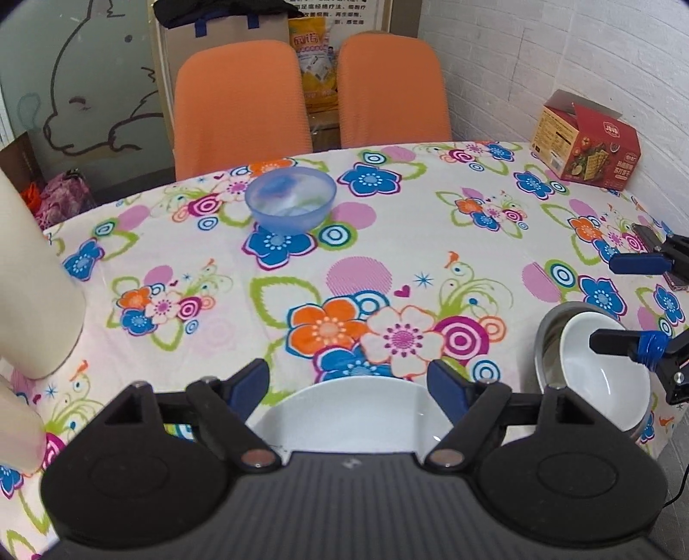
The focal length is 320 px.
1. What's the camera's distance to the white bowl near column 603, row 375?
249 millimeters.
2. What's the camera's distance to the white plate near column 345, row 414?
199 millimeters.
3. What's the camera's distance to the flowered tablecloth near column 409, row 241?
351 millimeters.
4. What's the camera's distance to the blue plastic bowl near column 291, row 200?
376 millimeters.
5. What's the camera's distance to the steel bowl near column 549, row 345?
225 millimeters.
